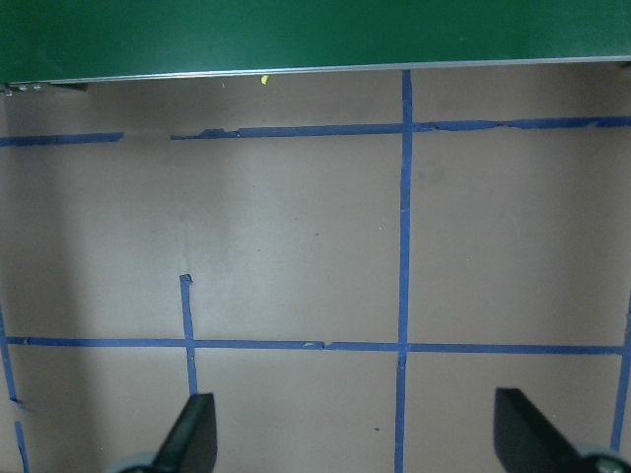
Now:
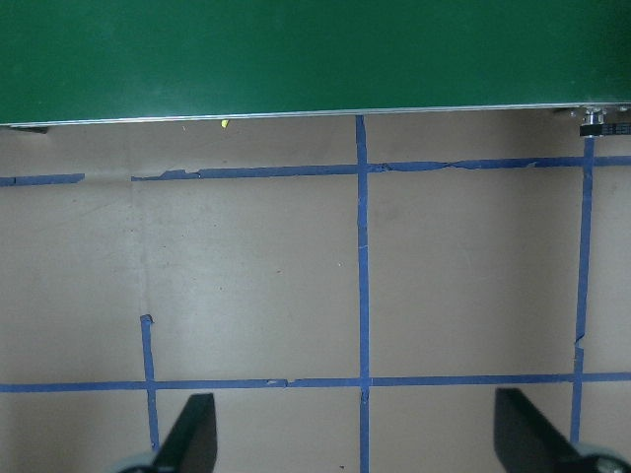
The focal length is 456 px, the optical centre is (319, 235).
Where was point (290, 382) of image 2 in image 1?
[327, 345]
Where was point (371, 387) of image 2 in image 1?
[409, 353]
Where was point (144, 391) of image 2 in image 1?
[183, 349]
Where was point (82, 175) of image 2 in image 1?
[121, 134]
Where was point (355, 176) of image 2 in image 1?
[399, 136]
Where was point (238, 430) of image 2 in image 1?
[275, 389]
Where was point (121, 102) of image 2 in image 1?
[160, 57]
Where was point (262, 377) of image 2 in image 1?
[299, 339]
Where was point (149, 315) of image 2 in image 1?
[188, 275]
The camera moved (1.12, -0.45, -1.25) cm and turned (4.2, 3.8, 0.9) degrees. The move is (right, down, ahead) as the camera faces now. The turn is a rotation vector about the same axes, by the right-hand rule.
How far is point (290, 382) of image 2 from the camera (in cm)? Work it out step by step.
Same point in image 1: (327, 345)
Lens distortion: small
Without the rotation = (327, 345) rotated by (-4.2, -3.8, -0.9) degrees = (299, 381)
Parallax in x = 299 - 290 = 9 px, too small to triangulate
Depth ≈ 52.1 cm
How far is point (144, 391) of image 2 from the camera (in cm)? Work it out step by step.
Same point in image 1: (183, 349)
Lens distortion: small
Without the rotation = (183, 349) rotated by (-4.2, -3.8, -0.9) degrees = (148, 391)
Parallax in x = 148 - 144 = 4 px, too small to triangulate
Depth ≈ 52.8 cm
